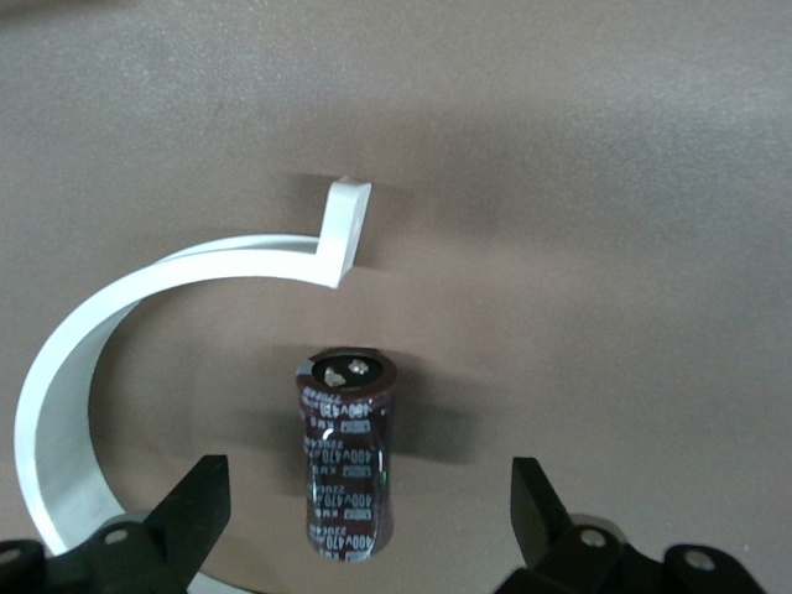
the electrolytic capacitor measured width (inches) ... 0.9
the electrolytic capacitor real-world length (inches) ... 2.6
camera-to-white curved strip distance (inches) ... 5.4
